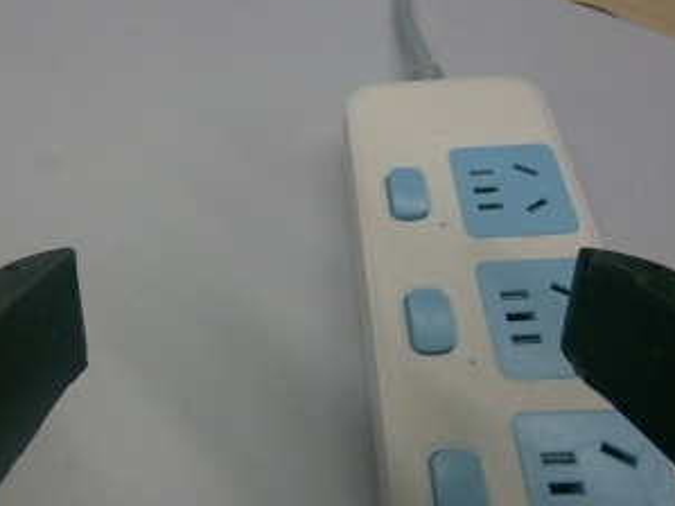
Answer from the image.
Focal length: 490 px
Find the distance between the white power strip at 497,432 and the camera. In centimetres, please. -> 12.1 cm
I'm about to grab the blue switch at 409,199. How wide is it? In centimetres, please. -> 1.2 cm
